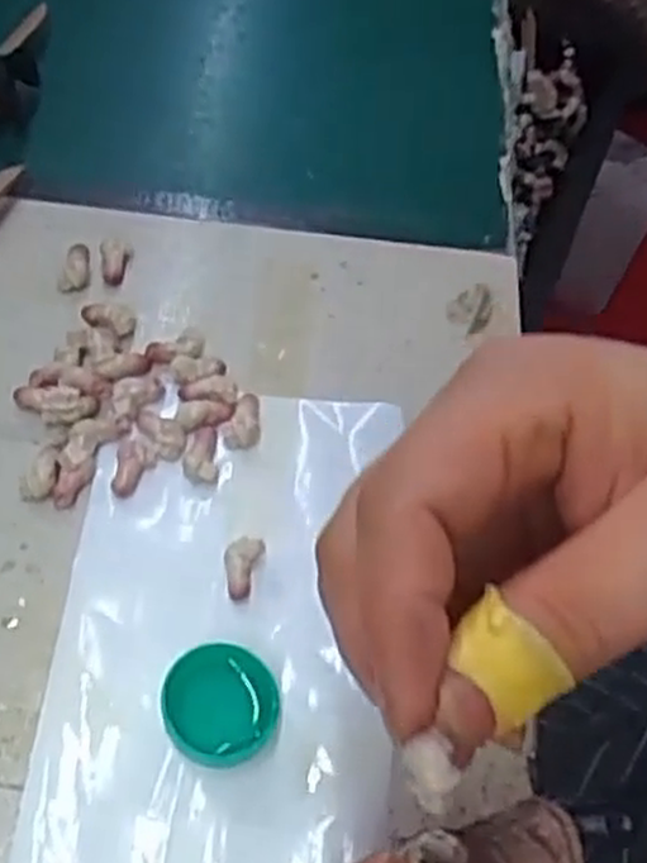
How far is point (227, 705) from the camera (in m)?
0.269
